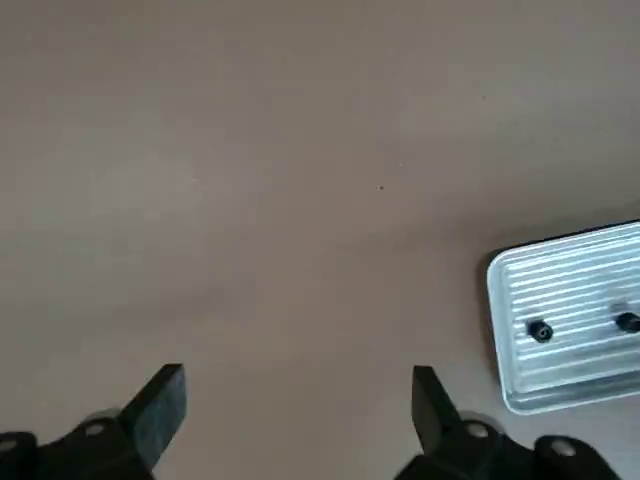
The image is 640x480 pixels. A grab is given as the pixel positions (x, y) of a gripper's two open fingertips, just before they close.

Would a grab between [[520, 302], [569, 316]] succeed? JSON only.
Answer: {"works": false, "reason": "misses"}

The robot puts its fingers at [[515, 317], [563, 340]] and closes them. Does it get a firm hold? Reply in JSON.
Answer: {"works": true}

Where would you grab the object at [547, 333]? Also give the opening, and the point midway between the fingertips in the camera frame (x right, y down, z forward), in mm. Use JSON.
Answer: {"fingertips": [[525, 345], [551, 315]], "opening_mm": 44, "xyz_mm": [245, 96, 435]}

